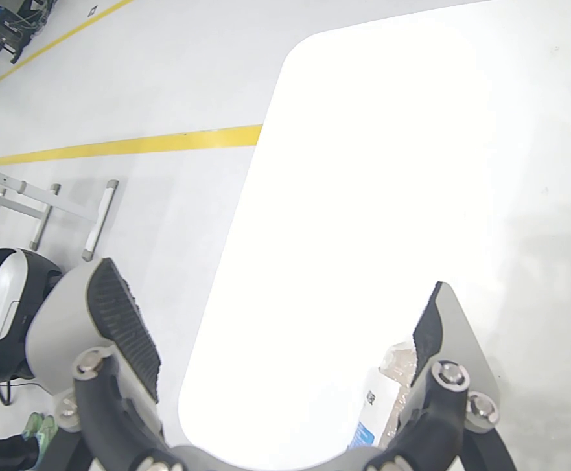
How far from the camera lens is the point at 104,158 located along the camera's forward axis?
1.900m

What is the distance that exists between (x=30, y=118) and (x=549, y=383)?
373.9 centimetres

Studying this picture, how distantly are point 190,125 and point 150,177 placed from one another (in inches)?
13.13

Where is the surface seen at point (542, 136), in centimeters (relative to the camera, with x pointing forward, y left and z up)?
(29.4, -24.2, 9.4)

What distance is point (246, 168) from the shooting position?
1332mm

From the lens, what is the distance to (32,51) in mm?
3453

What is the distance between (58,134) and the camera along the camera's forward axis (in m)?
2.341

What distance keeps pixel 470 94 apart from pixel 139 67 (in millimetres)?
2273

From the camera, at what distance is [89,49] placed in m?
2.583

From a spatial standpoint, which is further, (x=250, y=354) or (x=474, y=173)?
(x=250, y=354)

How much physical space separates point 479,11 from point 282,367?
46.7 cm

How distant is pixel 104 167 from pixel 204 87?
78.7 centimetres

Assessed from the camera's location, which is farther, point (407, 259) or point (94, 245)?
point (94, 245)

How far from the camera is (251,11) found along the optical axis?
1.696 metres

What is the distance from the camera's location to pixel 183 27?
1968 mm

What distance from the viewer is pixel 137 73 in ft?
6.738

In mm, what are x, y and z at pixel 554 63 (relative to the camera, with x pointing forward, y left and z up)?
(310, -267, 172)

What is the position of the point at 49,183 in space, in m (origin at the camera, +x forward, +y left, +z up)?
(2.140, 1.662, 0.372)

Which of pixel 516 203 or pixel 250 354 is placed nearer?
pixel 516 203

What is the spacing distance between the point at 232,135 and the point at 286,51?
449mm

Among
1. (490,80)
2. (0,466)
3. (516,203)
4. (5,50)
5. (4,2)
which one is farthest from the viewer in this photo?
(5,50)

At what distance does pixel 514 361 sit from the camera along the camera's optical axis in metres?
0.243

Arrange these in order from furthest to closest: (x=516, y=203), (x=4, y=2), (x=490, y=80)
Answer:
1. (x=4, y=2)
2. (x=490, y=80)
3. (x=516, y=203)
